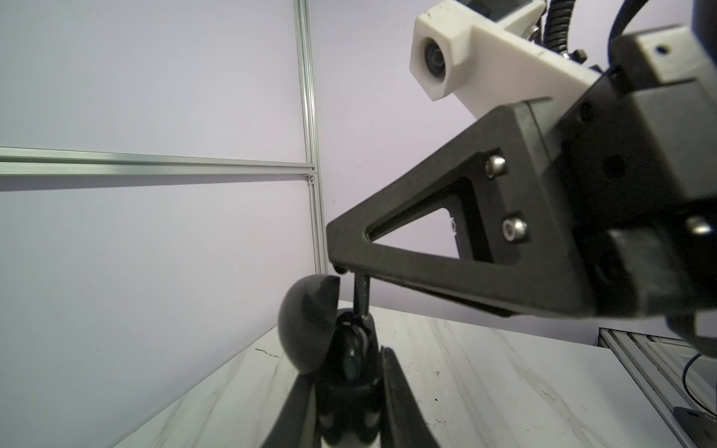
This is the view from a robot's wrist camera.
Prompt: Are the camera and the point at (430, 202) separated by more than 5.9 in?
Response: no

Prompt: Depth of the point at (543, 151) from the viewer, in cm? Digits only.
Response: 7.9

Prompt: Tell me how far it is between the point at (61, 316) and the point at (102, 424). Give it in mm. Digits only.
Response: 170

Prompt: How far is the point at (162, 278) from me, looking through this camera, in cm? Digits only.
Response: 44.6

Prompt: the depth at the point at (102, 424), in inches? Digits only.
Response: 14.8

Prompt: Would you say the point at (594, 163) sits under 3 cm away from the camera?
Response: no

